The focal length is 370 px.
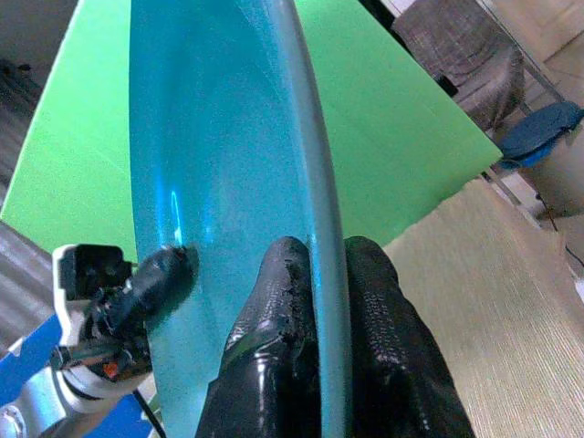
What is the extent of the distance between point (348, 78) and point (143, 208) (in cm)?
28.6

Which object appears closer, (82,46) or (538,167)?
(82,46)

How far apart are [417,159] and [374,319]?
0.406 meters

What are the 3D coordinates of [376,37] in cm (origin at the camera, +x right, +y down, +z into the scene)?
(9.1, -19.6, 40.1)

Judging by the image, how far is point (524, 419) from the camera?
0.218 m

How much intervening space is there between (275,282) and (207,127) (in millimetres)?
114

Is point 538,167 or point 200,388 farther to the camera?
point 538,167

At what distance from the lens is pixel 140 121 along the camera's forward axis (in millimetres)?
224

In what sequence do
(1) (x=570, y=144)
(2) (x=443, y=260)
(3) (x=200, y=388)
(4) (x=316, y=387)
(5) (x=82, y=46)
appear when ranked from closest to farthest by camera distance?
(4) (x=316, y=387) → (3) (x=200, y=388) → (2) (x=443, y=260) → (5) (x=82, y=46) → (1) (x=570, y=144)

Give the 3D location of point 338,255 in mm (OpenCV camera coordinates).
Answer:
(7, 6, 60)

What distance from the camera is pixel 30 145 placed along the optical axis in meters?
0.554

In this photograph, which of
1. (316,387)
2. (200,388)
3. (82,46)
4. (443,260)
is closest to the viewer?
(316,387)

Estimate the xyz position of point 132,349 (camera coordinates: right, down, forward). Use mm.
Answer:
(-115, 94, 265)

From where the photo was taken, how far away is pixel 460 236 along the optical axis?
1.265 feet

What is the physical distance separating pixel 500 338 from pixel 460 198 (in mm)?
208

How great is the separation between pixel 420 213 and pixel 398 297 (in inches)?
16.74

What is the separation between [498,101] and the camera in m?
1.332

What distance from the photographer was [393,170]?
44.9 cm

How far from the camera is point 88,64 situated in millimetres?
484

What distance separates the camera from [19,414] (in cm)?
27.0

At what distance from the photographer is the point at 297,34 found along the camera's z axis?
6.3 centimetres

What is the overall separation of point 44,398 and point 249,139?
257mm

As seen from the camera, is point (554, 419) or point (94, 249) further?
point (94, 249)
